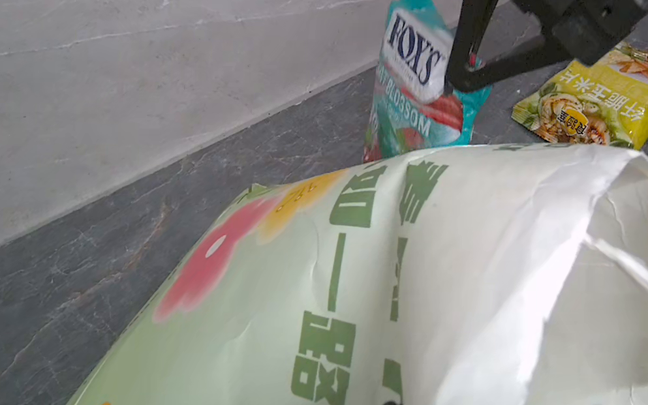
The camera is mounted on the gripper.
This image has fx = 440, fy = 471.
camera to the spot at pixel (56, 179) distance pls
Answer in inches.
21.1
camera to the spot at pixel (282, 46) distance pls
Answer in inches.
21.4
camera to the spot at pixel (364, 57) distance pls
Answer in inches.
22.7
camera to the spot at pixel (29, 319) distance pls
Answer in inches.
17.7
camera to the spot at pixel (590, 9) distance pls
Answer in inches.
5.6
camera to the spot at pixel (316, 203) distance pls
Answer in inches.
6.5
